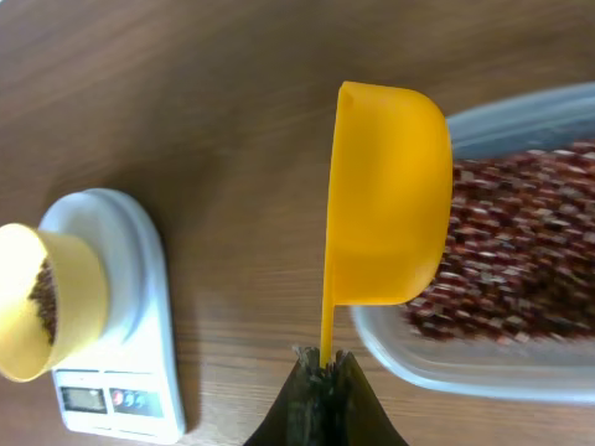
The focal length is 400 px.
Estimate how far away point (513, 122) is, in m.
0.17
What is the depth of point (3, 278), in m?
0.34
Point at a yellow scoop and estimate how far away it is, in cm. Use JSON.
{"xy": [386, 192], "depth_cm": 10.0}
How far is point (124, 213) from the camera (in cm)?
33.4
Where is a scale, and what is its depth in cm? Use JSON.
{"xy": [125, 372], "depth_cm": 33.8}
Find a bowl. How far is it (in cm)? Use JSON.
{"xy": [24, 304], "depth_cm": 35.0}
